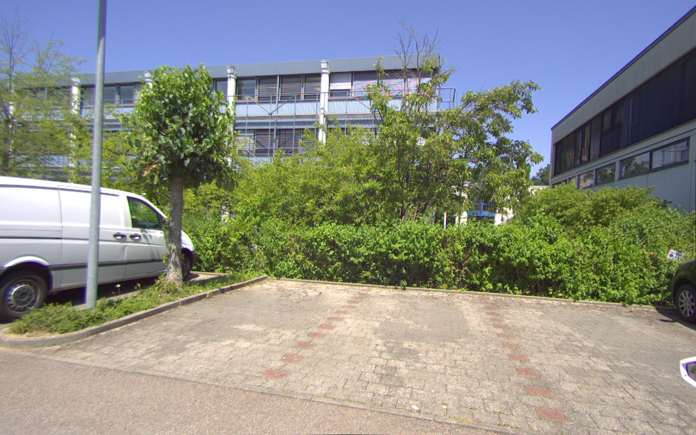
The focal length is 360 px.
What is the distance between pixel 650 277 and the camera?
23.1ft

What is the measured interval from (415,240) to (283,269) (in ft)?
10.7

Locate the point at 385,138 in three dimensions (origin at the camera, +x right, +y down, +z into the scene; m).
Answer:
(0.83, -1.87, 8.50)

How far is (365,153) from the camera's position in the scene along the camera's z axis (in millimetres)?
9579

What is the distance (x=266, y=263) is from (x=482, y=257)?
5.20 m

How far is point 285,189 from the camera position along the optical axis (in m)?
10.5

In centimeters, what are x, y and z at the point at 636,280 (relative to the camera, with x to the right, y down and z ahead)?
(556, 113, 694)

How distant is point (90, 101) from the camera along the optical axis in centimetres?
459

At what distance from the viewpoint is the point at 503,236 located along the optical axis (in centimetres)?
739

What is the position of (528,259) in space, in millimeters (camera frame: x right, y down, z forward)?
(3621, 775, 7268)

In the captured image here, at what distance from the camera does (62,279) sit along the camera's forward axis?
17.7 ft

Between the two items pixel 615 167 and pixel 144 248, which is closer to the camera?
pixel 144 248

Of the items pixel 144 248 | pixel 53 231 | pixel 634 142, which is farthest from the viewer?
pixel 634 142

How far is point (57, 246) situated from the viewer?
528 cm

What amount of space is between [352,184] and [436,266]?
2808 mm

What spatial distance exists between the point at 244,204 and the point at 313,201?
2136 mm

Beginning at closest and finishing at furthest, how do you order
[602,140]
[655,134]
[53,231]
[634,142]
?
1. [53,231]
2. [655,134]
3. [634,142]
4. [602,140]

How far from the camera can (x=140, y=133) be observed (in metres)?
5.22

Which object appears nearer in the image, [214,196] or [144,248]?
[144,248]

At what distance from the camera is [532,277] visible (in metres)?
7.60

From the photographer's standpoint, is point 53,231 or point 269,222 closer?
point 53,231

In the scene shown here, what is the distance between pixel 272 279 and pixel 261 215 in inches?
105

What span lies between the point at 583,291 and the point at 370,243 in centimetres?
449
